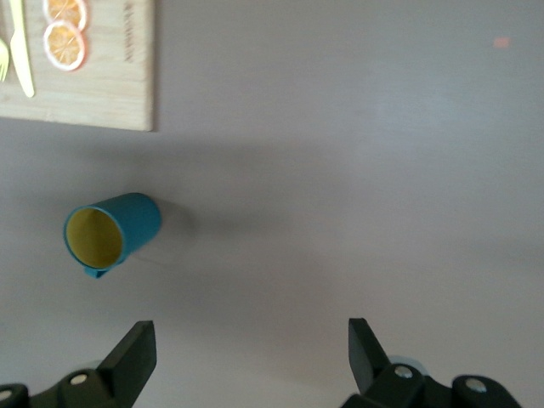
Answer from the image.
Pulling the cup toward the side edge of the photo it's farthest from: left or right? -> right
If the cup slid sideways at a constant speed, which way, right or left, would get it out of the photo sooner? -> left
